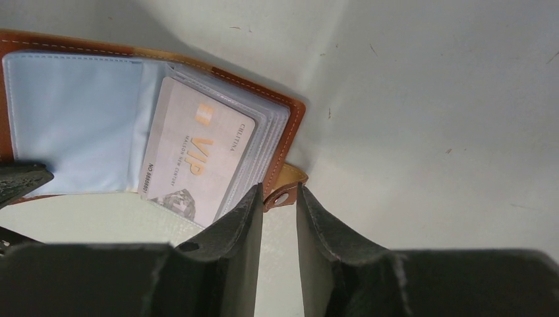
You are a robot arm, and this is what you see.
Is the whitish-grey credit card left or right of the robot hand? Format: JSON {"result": "left"}
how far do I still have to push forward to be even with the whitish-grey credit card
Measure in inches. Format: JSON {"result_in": 1.3}
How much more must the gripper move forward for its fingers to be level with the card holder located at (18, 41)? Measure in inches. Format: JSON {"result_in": 1.0}
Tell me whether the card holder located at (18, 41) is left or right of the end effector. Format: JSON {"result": "left"}
